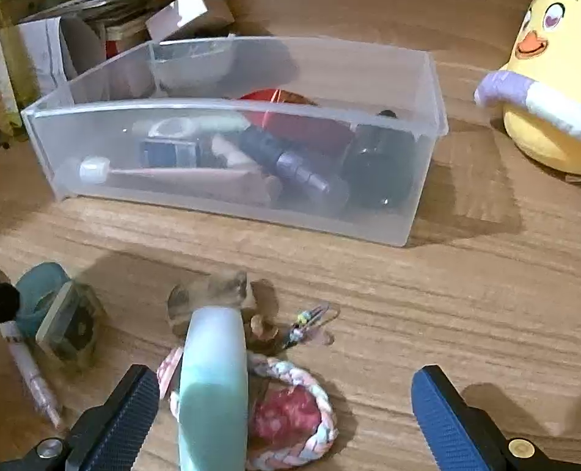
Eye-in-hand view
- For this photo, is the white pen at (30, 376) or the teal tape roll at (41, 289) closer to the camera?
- The white pen is closest.
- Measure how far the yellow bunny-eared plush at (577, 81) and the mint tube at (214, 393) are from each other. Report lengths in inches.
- Looks like 11.6in.
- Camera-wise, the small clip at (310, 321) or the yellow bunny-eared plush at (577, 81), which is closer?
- The small clip, by the look of it.
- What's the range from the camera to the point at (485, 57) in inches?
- Looks like 13.3in.
